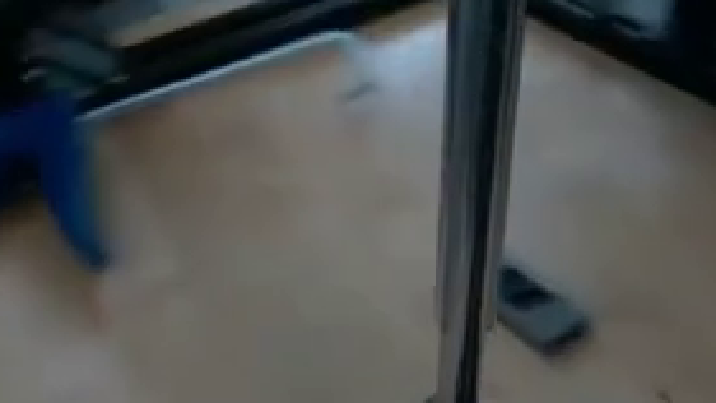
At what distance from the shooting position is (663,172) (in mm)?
423

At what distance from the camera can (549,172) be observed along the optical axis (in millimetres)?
440

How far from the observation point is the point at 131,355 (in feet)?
1.245

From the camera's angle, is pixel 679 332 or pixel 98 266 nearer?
pixel 679 332

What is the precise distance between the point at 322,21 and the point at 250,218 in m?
0.253

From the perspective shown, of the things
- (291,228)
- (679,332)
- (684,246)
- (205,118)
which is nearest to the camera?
(679,332)

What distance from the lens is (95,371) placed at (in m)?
0.375

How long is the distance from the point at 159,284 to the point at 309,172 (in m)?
0.113

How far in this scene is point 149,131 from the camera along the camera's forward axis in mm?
573

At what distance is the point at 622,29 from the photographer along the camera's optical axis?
526mm

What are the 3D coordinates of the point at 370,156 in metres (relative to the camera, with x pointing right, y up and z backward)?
(0.007, 0.025, -0.491)

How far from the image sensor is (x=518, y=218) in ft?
1.354

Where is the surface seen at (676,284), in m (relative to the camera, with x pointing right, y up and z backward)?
(0.135, -0.035, -0.351)

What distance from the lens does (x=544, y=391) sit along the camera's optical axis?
1.027ft

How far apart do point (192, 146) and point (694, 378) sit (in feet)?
1.140

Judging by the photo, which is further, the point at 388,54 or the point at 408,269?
the point at 388,54

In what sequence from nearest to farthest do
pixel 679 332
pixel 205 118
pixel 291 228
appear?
1. pixel 679 332
2. pixel 291 228
3. pixel 205 118

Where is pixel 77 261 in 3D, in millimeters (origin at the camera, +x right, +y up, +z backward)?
(-154, -33, -455)

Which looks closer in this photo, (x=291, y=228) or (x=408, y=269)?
(x=408, y=269)

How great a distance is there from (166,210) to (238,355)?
14.7 centimetres

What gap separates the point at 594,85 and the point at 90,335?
324 mm

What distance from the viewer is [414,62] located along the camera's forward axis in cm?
58.7

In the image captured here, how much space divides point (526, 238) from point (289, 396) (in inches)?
5.46
